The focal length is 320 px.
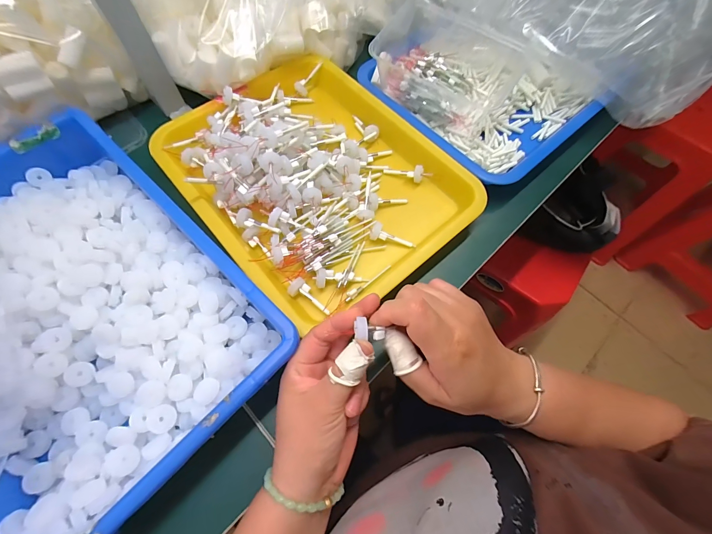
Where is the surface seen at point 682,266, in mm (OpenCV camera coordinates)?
(1031, -2, 1010)

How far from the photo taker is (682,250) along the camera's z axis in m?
0.983

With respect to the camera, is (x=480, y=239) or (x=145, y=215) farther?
(x=480, y=239)

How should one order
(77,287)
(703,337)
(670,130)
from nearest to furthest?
(77,287) → (670,130) → (703,337)

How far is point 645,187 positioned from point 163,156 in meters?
1.494

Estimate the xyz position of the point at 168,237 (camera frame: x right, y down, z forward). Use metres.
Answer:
(-0.185, -0.029, 0.315)

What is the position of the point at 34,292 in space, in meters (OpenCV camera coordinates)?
(-0.275, 0.022, 0.273)

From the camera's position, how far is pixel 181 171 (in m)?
0.367

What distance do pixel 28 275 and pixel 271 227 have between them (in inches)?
8.30

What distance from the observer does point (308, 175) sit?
0.339m

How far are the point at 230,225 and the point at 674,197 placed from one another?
3.887ft

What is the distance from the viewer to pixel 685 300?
107.5cm

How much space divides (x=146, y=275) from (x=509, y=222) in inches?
15.36

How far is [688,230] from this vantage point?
0.933 m

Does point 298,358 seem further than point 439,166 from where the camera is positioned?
No

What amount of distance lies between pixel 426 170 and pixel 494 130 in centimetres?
11.9

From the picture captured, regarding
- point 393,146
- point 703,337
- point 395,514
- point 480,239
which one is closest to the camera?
point 395,514

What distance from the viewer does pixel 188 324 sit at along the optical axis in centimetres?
28.7

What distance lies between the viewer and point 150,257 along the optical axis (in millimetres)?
307

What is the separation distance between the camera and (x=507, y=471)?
0.253m

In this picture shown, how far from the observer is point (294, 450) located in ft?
0.753

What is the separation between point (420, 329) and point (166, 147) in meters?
0.359

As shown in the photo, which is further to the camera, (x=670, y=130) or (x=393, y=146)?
(x=670, y=130)
